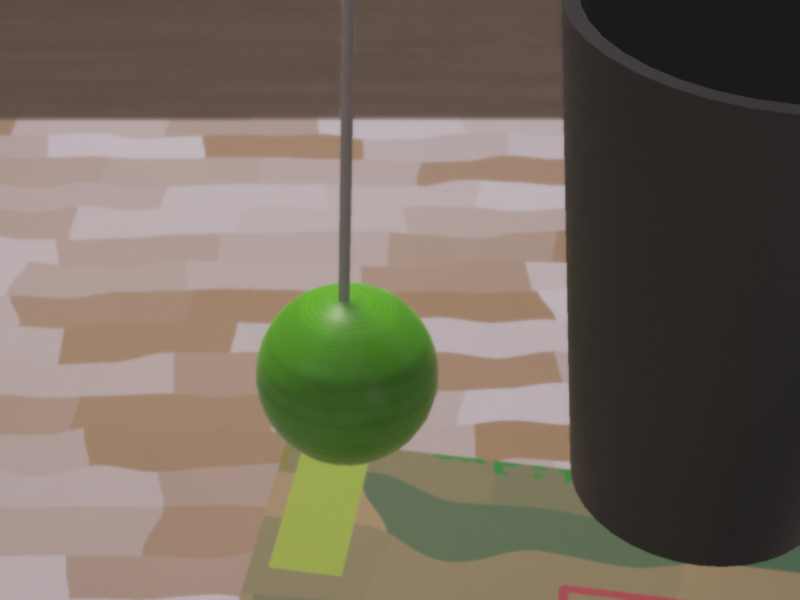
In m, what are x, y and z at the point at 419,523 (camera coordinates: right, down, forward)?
(0.006, 0.067, 0.488)

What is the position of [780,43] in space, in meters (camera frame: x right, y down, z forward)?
(0.069, -0.046, 0.297)

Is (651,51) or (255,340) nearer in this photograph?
(651,51)

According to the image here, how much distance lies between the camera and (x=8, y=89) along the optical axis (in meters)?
2.167

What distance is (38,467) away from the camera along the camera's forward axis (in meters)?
0.503

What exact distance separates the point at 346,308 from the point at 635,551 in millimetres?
175

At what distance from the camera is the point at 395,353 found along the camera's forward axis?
0.341 meters

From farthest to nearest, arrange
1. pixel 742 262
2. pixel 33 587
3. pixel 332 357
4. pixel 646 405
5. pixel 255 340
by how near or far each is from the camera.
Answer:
pixel 255 340 → pixel 33 587 → pixel 332 357 → pixel 646 405 → pixel 742 262

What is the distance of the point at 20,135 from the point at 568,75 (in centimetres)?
44.4

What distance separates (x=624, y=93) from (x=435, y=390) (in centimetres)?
12.2

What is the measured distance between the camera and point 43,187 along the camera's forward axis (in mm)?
635

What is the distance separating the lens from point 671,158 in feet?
0.805

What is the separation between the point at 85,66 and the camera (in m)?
2.226

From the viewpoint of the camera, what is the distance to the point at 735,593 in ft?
1.539

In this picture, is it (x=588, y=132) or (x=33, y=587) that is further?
(x=33, y=587)

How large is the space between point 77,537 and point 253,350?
0.102 metres

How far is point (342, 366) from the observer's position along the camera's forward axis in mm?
338

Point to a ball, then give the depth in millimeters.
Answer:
(347, 374), 338 millimeters
